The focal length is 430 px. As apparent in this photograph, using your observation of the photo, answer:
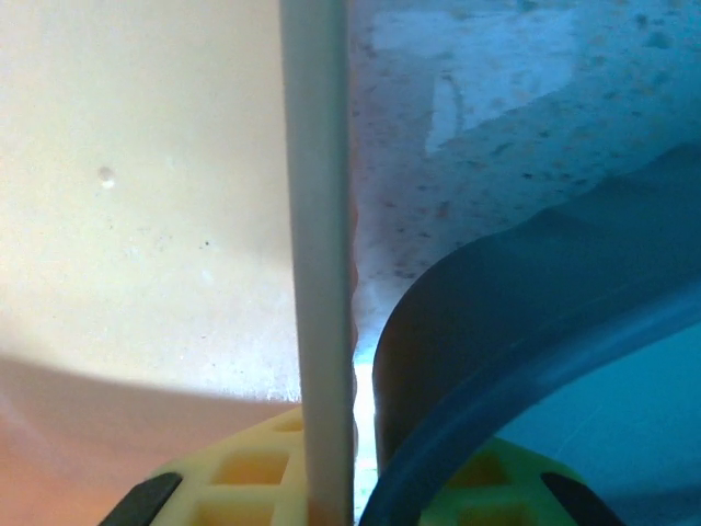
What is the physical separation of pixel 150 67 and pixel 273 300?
7.8cm

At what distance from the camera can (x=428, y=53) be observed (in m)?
0.115

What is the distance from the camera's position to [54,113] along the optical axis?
126 millimetres

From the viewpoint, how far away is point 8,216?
137mm

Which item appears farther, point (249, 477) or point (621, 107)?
point (621, 107)

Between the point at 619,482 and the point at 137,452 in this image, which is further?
the point at 137,452

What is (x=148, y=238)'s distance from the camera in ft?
0.457

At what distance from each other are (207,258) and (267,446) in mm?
84

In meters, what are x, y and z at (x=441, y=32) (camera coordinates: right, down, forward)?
(0.024, -0.062, 0.113)

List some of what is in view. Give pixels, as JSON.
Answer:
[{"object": "teal tray", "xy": [493, 330]}]

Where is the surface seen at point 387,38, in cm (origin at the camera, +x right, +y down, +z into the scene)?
(0.9, -6.1, 11.4)

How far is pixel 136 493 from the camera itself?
58 mm

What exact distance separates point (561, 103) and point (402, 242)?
0.192 feet

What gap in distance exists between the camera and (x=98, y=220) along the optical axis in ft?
0.451

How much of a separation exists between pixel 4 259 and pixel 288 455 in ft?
0.437

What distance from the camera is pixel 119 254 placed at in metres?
0.141

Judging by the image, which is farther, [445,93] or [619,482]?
[619,482]

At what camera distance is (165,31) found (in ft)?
0.384
